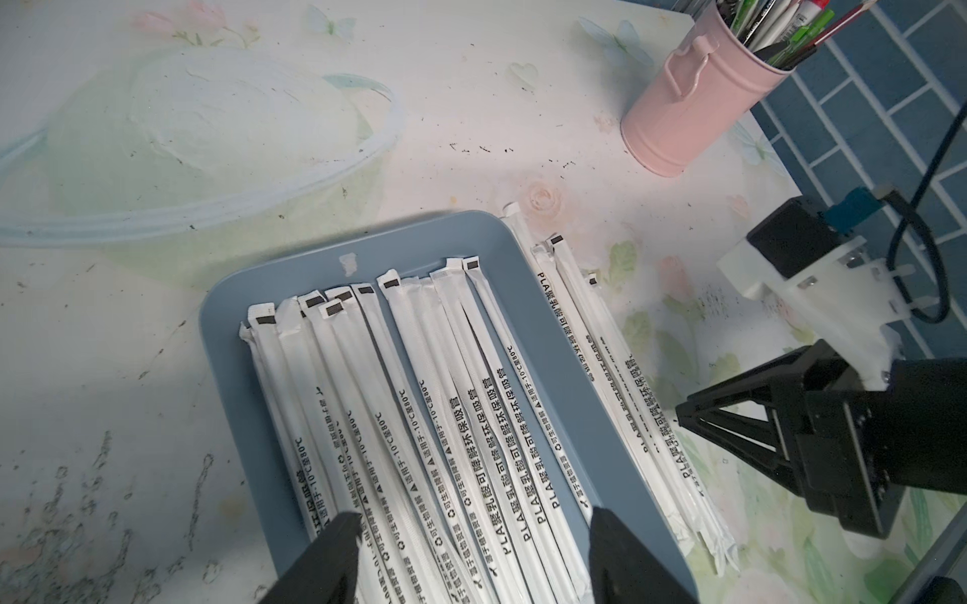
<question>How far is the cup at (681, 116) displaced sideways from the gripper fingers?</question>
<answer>20.1cm to the right</answer>
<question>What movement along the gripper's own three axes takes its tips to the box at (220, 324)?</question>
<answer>12.8cm to the left, 1.0cm up and 9.1cm forward</answer>
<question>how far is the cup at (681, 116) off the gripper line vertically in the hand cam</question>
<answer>10.7cm up</answer>
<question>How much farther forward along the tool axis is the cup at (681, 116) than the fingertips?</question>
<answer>Roughly 31.2cm</answer>
